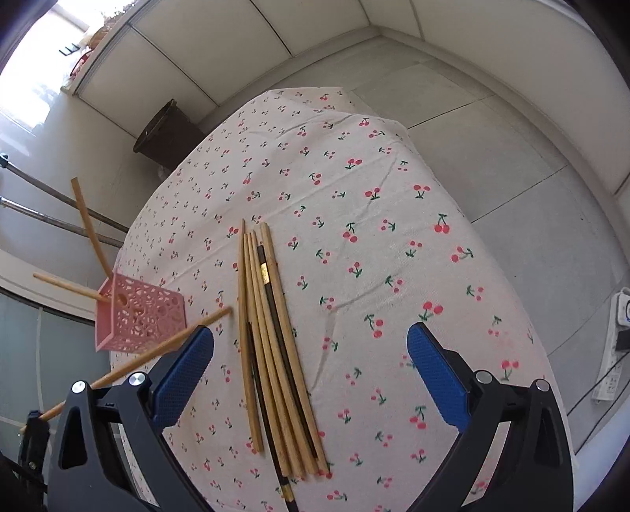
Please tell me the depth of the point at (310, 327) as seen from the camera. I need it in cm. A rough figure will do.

19 cm

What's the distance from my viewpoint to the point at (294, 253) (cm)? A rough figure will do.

22 cm

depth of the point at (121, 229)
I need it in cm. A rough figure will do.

58 cm

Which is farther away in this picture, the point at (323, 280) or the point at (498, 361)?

The point at (323, 280)

